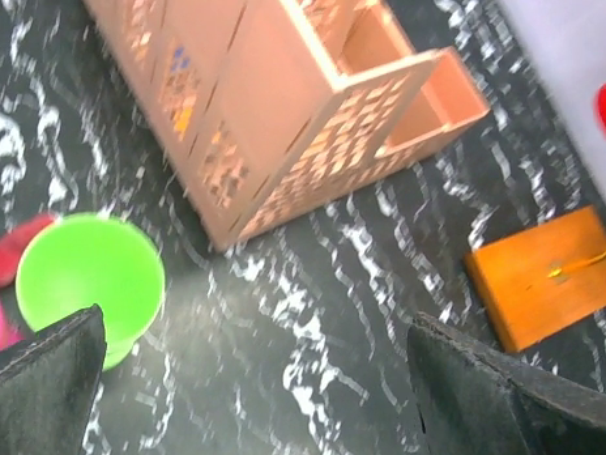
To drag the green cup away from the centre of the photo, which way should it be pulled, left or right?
left
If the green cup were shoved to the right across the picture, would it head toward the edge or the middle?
the middle
